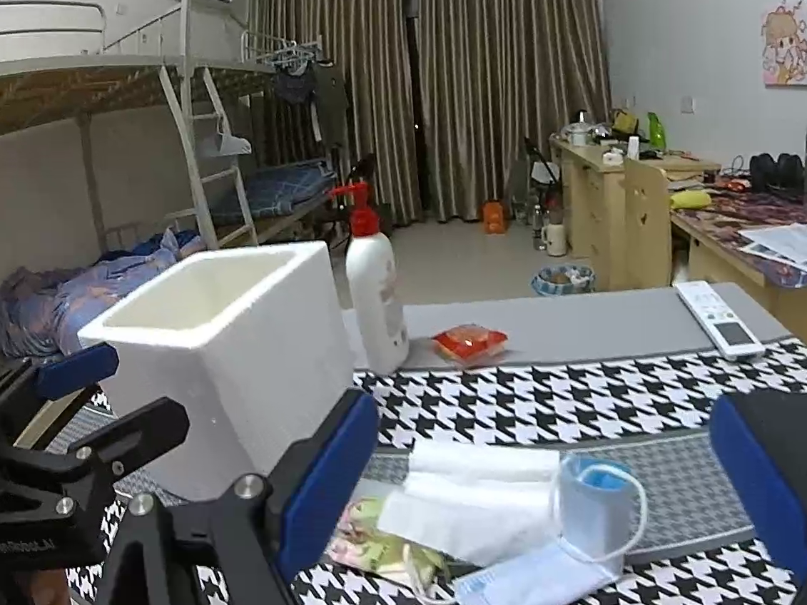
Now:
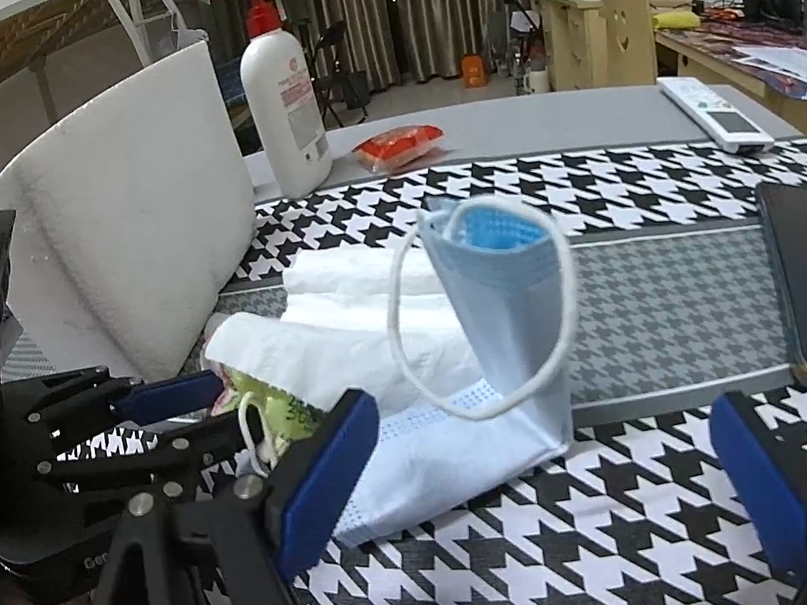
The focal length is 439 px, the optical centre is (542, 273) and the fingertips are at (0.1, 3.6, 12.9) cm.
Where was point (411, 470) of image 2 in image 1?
[525, 593]
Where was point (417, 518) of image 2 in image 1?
out of view
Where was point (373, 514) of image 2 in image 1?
out of view
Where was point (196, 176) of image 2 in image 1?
[320, 362]
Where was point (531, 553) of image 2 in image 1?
out of view
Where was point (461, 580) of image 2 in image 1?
out of view
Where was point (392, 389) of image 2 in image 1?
[509, 546]
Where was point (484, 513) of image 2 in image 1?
out of view
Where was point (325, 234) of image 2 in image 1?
[419, 416]
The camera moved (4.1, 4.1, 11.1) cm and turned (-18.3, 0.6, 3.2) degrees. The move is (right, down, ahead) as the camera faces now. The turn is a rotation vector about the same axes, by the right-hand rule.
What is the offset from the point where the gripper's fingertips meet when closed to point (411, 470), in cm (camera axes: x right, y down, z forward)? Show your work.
Match in image 1: (525, 593)
Lens distortion: too large to triangulate
Depth ~ 13.2 cm
Right of the camera ~ -4.4 cm
Down from the camera ~ 6.6 cm
From the fingertips = (right, down, depth) - fingertips = (-4.4, 6.6, 13.2) - (0.1, 3.6, 12.9) = (-4.5, 3.0, 0.3) cm
Between the fingers? no
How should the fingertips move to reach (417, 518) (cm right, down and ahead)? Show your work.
Match in image 1: out of view, so can't triangulate
Depth ~ 12.4 cm
Right of the camera ~ -4.1 cm
Down from the camera ~ 8.1 cm
From the fingertips = (right, down, depth) - fingertips = (-4.1, 8.1, 12.4) - (0.1, 3.6, 12.9) = (-4.2, 4.5, -0.5) cm
Between the fingers? no
